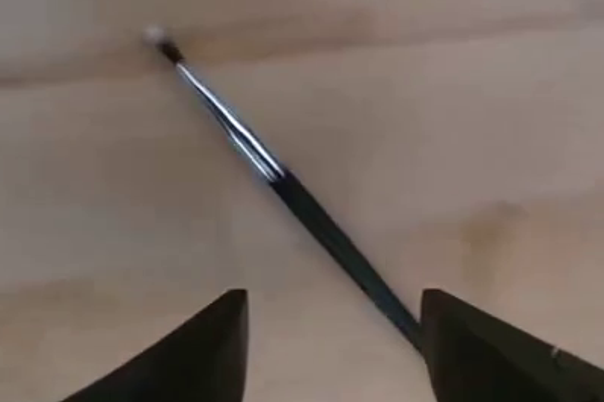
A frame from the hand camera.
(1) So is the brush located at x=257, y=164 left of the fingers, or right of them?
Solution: Going by the photo, left.
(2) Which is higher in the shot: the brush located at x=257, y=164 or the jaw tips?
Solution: The brush located at x=257, y=164 is higher in the shot.
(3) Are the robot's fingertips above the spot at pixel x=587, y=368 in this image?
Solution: Yes.
